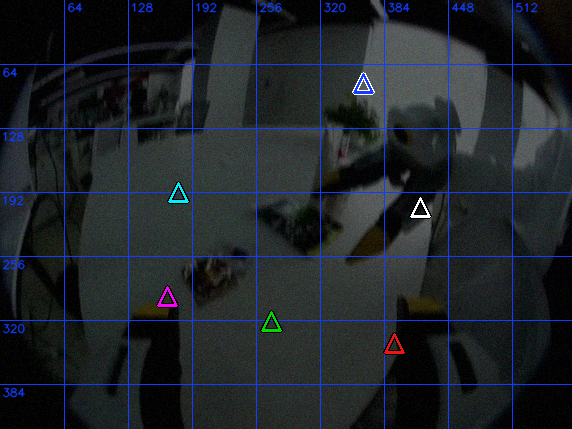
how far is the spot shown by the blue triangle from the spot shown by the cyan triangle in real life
2.828 m.
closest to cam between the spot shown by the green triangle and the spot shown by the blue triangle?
The spot shown by the green triangle.
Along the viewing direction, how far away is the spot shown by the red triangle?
0.175 m.
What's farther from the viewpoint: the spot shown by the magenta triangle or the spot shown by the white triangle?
The spot shown by the magenta triangle.
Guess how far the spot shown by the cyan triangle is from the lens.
0.387 m.
